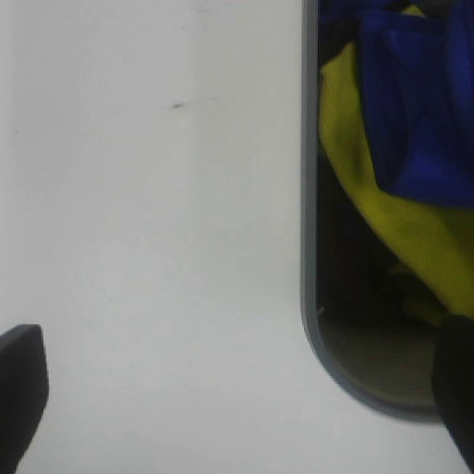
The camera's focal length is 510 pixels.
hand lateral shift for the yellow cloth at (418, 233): right 12.8 cm
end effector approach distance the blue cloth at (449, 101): 23.7 cm
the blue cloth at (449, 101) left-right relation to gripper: right
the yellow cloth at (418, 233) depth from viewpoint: 34.5 cm
